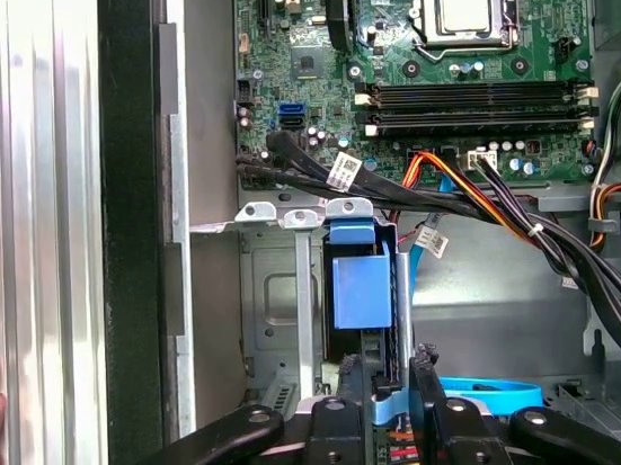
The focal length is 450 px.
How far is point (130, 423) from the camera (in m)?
0.145
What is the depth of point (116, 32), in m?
0.147
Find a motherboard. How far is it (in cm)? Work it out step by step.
Pixel: (395, 42)
Opposite edges: (238, 54), (590, 54)
Size in pixels = 590 - 238 = 352 px
Physical size: about 24.4 cm
Distance from the camera = focal length * physical size / size in pixels = 450 * 24.4 / 352 = 31.2 cm
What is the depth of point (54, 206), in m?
0.320
